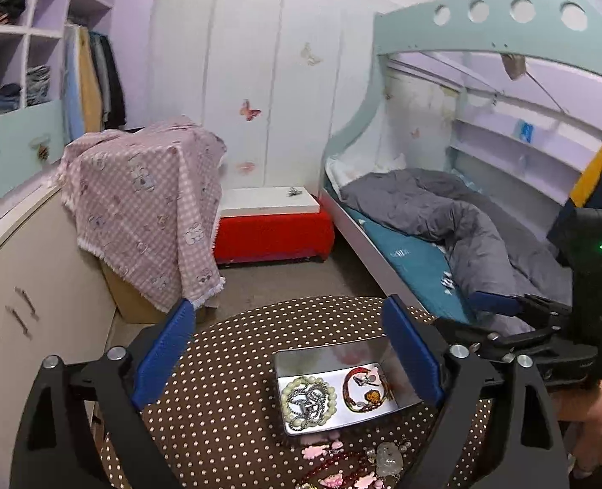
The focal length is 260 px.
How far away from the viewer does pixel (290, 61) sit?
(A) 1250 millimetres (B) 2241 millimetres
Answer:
A
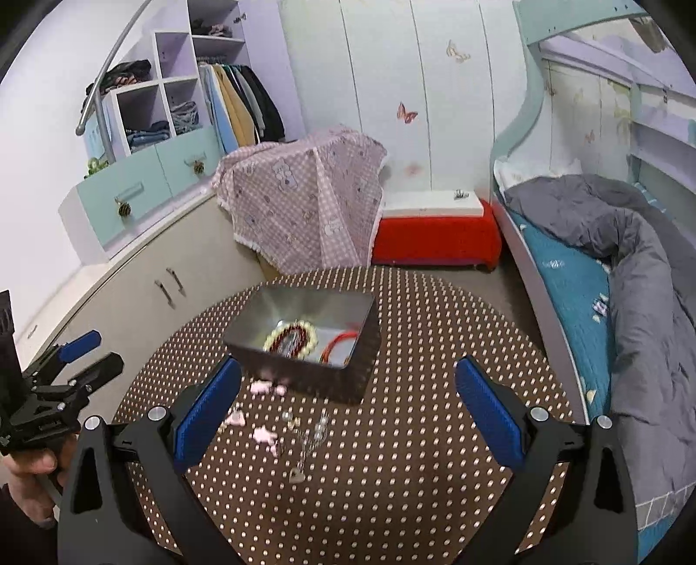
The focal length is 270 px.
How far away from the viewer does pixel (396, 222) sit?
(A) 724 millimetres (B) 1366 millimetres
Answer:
B
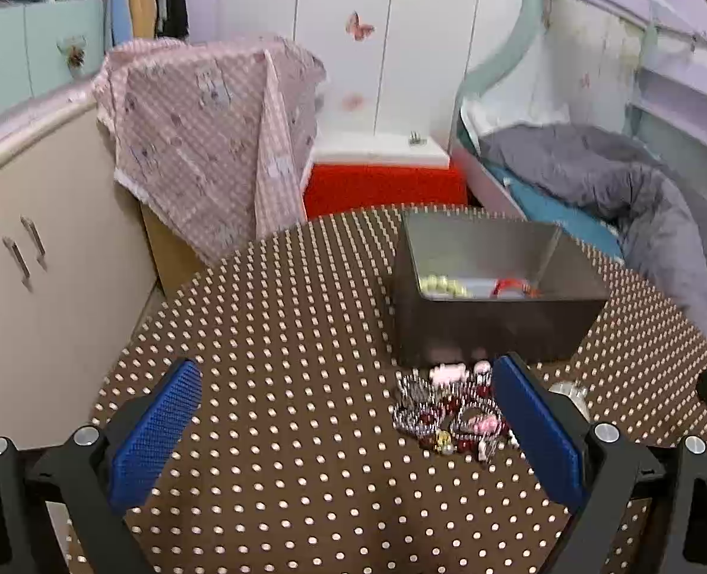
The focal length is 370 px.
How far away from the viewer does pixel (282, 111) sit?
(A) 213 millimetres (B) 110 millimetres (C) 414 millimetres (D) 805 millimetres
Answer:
D
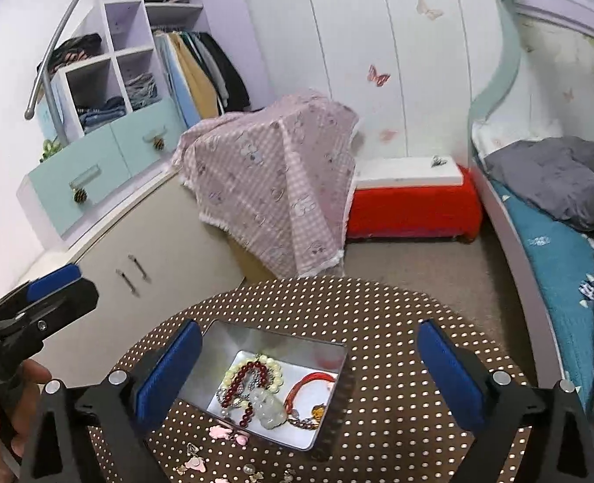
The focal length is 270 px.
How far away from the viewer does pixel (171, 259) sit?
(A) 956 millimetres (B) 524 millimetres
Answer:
A
